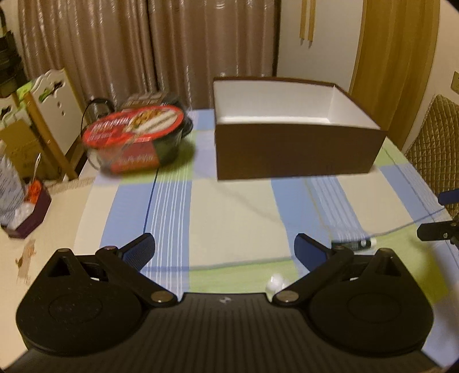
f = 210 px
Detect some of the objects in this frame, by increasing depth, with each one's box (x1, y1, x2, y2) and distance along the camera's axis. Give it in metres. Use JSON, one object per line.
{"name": "small white ball", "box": [266, 273, 285, 294], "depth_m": 0.234}
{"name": "black marker", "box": [331, 238, 376, 251], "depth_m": 0.273}
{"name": "brown cardboard box", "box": [213, 78, 386, 180], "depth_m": 0.314}
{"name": "red plastic food container", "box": [83, 105, 184, 173], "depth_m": 0.336}
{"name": "white cabinet", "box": [277, 0, 363, 91], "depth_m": 0.681}
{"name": "white wooden chair", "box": [24, 69, 84, 180], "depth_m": 0.720}
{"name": "brown curtain", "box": [149, 0, 280, 109], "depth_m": 1.154}

